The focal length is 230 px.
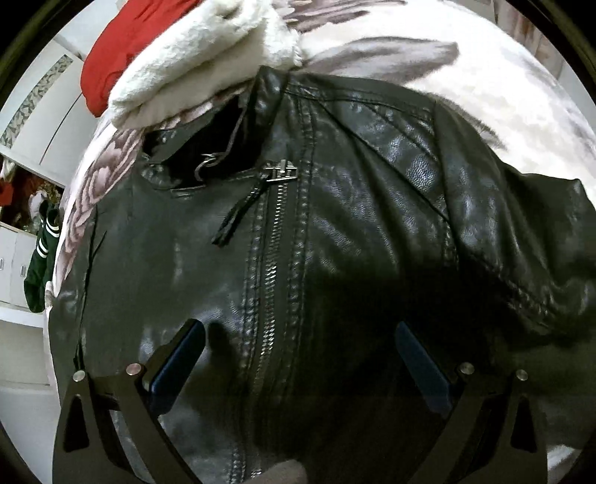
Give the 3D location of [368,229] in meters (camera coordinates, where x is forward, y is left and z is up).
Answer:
(0.121, -0.037, 0.012)

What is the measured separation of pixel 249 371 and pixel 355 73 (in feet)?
0.854

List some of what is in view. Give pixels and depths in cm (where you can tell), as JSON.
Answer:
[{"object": "white fleece garment", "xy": [201, 67], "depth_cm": 15.3}, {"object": "floral bedspread", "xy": [466, 75]}, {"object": "black leather jacket", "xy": [335, 231], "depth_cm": 12.4}, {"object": "green garment", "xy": [41, 261]}, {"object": "red garment", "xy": [123, 48]}]

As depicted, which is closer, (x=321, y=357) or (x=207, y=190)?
(x=321, y=357)

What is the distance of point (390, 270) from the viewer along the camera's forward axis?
0.113 m

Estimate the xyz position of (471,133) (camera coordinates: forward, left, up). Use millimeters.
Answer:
(112, -122, 85)

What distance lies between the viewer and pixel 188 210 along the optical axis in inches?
6.23

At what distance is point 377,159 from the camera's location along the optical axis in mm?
131

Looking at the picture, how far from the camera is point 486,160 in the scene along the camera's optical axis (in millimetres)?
99

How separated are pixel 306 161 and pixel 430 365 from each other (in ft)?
0.433

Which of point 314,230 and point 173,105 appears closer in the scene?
point 314,230

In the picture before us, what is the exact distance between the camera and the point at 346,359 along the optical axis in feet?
0.346

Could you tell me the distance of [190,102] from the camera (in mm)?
189

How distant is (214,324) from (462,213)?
6.15 inches

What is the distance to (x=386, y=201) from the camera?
12.3 cm

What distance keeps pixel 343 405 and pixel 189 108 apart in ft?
0.992

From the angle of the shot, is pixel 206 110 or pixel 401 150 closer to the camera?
pixel 401 150

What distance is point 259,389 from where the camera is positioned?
106 millimetres
